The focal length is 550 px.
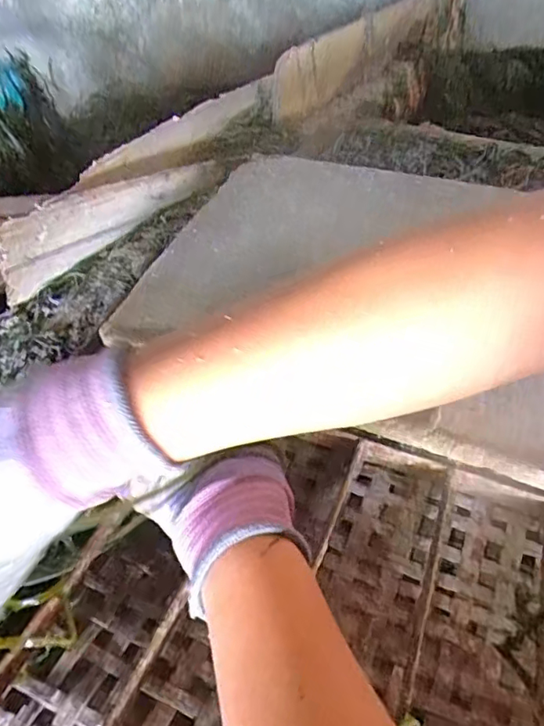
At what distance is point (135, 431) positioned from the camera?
181 mm

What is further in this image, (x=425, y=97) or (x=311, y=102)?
(x=425, y=97)

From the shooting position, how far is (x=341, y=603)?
319 mm

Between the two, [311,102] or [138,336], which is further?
[311,102]

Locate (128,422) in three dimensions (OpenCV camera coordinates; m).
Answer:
(-0.047, 0.020, 0.181)

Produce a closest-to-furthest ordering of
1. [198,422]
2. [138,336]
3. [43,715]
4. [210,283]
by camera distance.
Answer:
[198,422]
[43,715]
[138,336]
[210,283]

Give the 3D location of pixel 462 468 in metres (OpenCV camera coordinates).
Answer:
(0.119, 0.066, 0.349)

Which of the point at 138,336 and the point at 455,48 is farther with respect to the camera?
the point at 455,48

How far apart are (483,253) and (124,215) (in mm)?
470

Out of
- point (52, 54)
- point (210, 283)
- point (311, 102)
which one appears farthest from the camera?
point (52, 54)

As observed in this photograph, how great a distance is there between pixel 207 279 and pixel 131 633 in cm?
26.9

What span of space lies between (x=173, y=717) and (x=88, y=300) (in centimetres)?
36.1

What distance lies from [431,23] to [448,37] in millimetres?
57

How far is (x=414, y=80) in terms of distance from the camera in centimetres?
104.4

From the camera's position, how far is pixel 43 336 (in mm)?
480

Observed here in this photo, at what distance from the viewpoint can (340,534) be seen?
1.149 feet

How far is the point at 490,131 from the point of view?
1.034 meters

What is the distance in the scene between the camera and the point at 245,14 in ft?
4.906

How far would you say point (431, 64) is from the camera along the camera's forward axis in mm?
1021

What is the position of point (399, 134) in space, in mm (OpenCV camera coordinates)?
(160, -287, 696)

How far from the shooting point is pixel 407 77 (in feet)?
3.424

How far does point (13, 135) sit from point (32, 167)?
0.062m

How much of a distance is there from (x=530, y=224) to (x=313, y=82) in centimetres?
66.2
